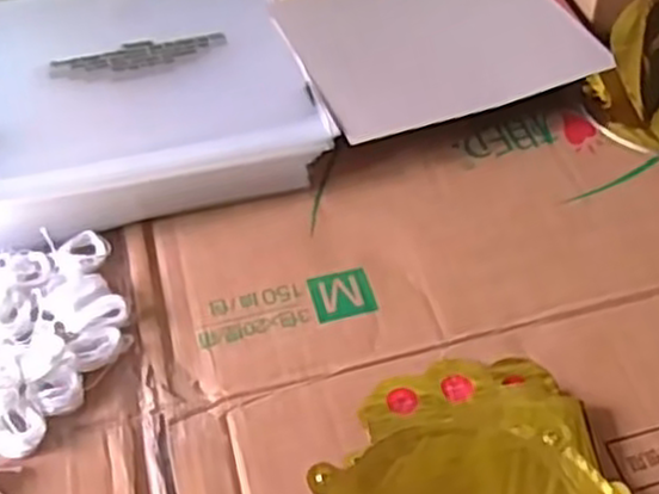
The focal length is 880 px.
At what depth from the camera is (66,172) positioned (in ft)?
1.716

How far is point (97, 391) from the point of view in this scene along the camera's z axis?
460 mm

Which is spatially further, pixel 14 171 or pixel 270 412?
pixel 14 171

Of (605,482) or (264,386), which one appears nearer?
(605,482)

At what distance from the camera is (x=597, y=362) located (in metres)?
0.455

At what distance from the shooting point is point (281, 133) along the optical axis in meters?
0.546

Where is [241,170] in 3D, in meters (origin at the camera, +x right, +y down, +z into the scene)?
(-0.053, -0.047, 0.541)

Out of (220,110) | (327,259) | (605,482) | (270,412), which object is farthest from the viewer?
(220,110)

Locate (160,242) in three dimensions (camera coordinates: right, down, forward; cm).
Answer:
(-10.0, -0.3, 52.8)

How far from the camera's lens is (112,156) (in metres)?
0.536

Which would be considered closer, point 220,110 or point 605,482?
point 605,482

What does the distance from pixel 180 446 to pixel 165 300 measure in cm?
9.4

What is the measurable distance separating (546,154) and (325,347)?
0.208 metres

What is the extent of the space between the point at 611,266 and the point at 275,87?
0.789ft

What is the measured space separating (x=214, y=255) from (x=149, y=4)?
24.1cm

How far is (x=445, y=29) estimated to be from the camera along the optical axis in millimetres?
620

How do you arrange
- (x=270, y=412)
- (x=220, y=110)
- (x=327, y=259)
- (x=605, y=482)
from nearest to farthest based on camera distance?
(x=605, y=482) < (x=270, y=412) < (x=327, y=259) < (x=220, y=110)

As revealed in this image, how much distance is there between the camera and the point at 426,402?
43.7 centimetres

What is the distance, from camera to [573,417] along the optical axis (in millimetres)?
422

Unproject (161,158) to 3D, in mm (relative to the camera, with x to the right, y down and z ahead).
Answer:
(-101, -54, 538)

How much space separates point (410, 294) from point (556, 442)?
11.8cm

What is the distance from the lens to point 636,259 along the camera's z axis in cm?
50.4

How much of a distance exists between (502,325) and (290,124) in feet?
0.601
